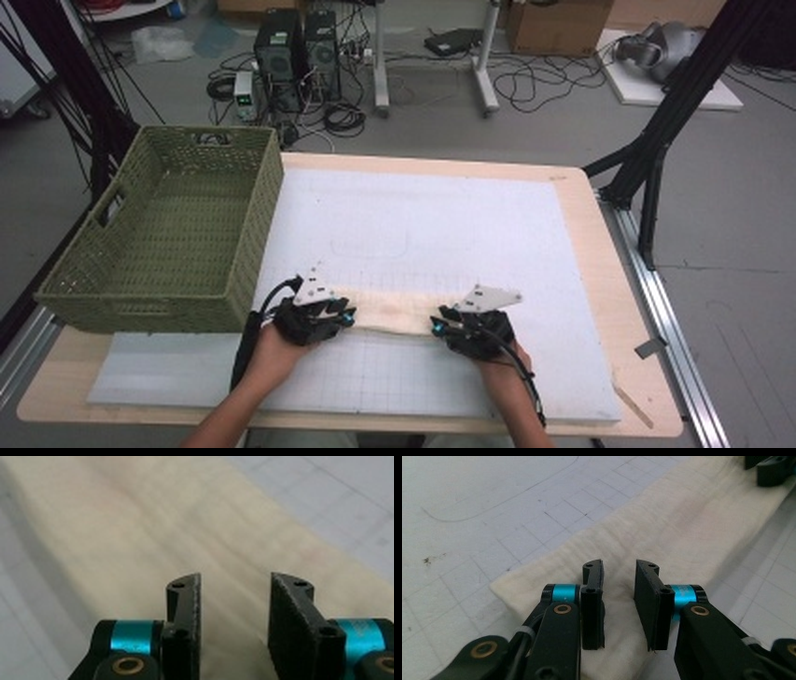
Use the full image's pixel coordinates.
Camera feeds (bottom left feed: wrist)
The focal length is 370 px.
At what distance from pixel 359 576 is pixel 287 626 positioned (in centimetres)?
5.1

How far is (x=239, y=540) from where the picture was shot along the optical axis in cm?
13.4

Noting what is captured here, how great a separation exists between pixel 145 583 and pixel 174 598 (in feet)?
0.102

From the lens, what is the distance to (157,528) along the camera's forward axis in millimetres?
146

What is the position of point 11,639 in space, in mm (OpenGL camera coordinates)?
(-62, -24, -122)

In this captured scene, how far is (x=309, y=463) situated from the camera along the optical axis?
0.581 feet

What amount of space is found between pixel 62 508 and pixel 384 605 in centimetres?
12.4

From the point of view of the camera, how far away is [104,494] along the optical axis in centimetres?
15.7

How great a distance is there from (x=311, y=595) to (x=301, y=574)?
0.029m

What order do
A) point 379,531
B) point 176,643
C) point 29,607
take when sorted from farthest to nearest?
point 379,531
point 29,607
point 176,643

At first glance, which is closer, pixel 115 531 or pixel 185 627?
pixel 185 627

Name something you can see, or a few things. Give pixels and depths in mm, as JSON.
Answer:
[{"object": "strip", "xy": [195, 508], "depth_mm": 150}]

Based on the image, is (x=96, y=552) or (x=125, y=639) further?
(x=96, y=552)

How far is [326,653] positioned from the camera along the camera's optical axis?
71mm

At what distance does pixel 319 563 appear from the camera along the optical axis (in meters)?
0.127

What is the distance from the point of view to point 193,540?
5.62 inches

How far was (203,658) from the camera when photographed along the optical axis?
0.099m

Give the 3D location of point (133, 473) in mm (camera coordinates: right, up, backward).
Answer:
(-27, 40, -161)
